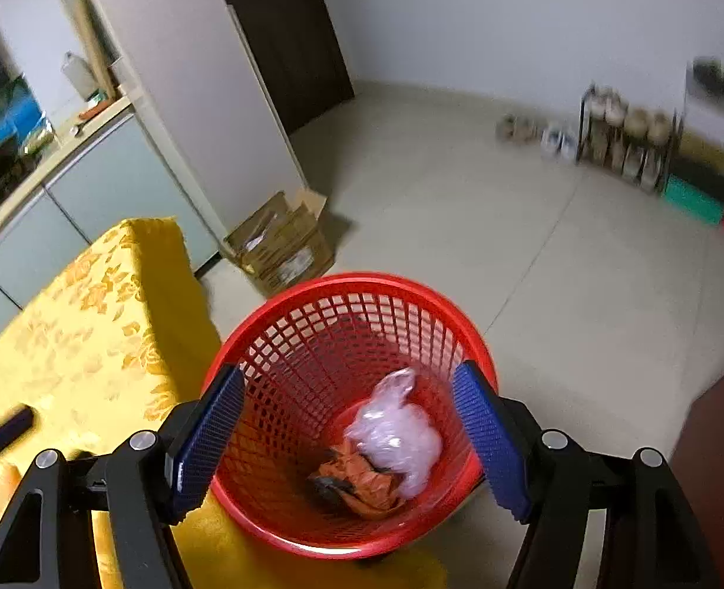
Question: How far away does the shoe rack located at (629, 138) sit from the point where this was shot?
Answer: 1.030 meters

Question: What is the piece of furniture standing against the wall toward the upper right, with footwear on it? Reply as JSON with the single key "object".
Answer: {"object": "shoe rack"}

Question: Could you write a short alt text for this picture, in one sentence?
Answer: A robot gripper is held over a red plastic basket with crumpled bags inside, in a room with a tiled floor.

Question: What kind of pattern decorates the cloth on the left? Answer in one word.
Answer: Floral

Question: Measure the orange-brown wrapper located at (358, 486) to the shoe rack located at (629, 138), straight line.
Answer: 1.498 meters

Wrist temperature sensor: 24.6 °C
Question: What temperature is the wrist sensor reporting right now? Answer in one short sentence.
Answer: The wrist sensor is reporting 24.6 °C.

